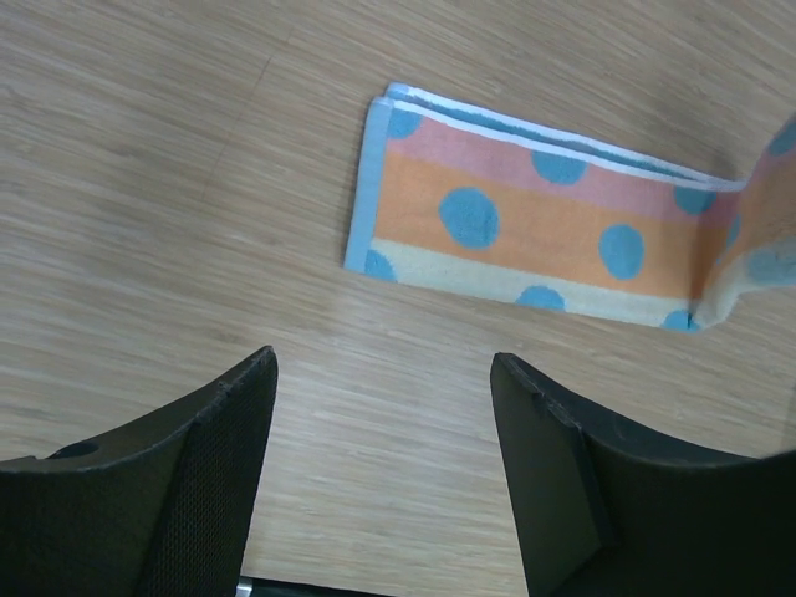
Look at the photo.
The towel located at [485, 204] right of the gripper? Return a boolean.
True
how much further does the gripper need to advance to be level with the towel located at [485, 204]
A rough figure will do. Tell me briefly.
Looks like 20 centimeters.
